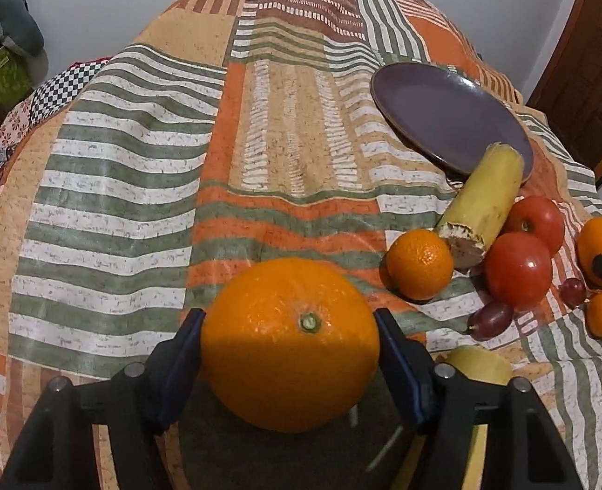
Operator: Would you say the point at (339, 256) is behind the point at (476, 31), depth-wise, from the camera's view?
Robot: no
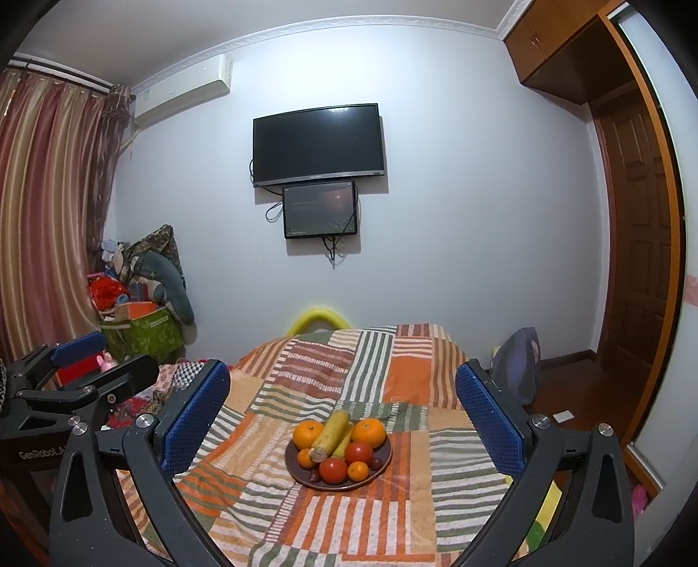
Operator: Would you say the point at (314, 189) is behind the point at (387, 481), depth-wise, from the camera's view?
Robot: yes
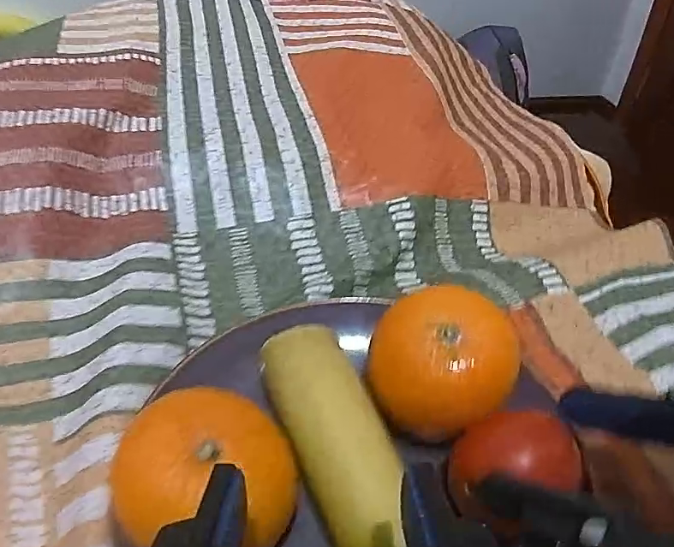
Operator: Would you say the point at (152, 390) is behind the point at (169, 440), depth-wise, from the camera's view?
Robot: yes
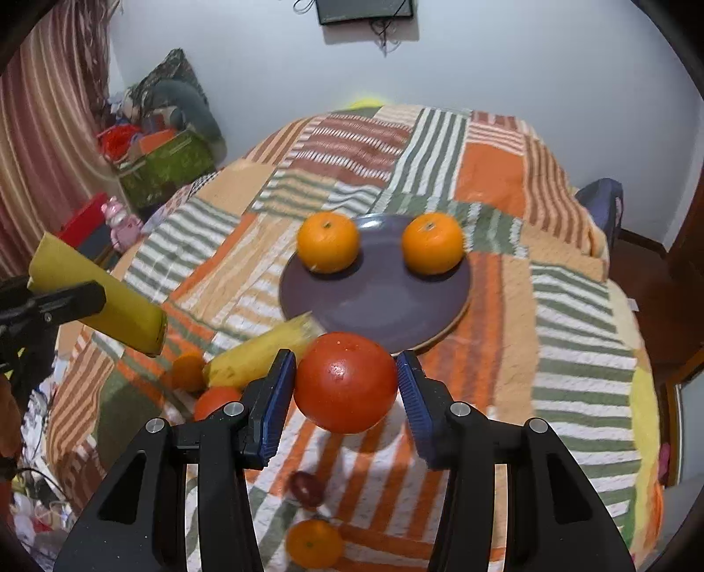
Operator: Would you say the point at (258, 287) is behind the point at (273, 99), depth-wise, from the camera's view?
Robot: no
